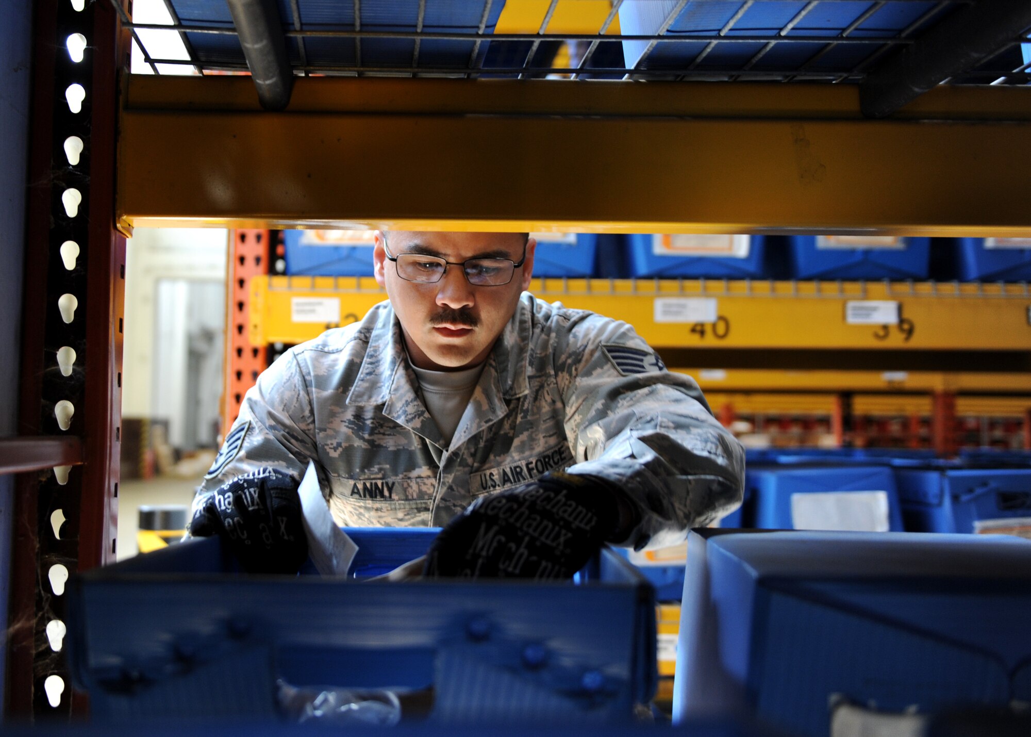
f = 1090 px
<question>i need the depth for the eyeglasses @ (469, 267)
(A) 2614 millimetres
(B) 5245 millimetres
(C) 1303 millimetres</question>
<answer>(C) 1303 millimetres</answer>
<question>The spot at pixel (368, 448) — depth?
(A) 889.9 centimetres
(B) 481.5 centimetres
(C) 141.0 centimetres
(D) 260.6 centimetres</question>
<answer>(C) 141.0 centimetres</answer>
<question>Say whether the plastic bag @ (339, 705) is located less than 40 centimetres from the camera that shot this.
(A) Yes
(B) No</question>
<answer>(B) No</answer>
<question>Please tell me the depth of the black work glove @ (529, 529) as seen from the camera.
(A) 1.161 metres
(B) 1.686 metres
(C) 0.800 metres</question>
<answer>(C) 0.800 metres</answer>
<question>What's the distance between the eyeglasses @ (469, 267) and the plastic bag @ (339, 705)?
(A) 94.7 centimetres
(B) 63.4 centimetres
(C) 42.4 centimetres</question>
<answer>(B) 63.4 centimetres</answer>
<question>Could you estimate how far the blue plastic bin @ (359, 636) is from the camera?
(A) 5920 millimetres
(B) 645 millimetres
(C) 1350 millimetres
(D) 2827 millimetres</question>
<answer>(B) 645 millimetres</answer>
